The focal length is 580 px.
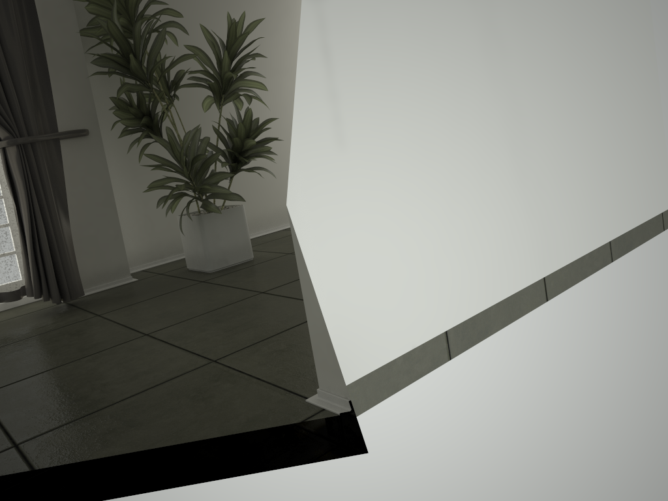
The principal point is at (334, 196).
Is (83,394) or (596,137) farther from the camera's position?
(596,137)

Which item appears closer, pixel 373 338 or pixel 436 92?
pixel 373 338

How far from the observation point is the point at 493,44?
6.87 ft

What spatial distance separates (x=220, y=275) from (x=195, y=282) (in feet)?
0.50

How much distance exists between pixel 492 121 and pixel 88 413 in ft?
5.36

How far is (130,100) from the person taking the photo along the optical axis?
3.54 meters

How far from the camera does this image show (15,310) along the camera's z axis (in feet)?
10.9

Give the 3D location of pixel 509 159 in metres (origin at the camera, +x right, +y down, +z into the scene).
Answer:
(0.65, -0.14, 2.14)

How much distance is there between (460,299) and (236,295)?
1.27 meters

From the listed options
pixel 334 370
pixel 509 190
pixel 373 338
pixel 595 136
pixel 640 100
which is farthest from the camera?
pixel 640 100

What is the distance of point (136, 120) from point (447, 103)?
2247 millimetres

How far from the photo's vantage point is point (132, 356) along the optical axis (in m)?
2.16

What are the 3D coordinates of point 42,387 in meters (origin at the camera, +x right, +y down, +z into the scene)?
(-1.01, 0.66, 1.99)

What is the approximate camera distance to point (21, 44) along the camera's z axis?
9.98ft

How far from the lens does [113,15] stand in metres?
3.26

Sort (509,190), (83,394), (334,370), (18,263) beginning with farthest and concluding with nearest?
(18,263) > (509,190) > (83,394) > (334,370)

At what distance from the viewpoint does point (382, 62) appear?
1.73m

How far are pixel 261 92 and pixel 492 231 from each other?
3.00 metres

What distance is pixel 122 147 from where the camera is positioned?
12.9ft

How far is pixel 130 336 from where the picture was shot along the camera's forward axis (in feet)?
7.94

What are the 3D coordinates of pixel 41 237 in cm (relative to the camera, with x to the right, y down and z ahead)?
(-152, 21, 298)

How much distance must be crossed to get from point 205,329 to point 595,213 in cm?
176

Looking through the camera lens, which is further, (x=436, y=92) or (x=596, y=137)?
(x=596, y=137)
